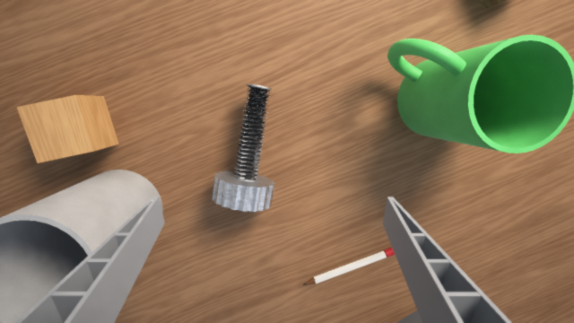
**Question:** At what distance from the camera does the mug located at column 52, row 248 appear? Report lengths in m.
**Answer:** 0.226

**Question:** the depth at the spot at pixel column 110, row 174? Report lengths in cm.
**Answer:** 25.0

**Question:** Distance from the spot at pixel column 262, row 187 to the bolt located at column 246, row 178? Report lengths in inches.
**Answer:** 0.6

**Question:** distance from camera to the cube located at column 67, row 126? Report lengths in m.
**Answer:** 0.220

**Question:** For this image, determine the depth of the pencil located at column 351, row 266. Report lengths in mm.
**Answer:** 294

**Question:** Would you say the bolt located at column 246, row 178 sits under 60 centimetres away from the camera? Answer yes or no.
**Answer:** Yes.

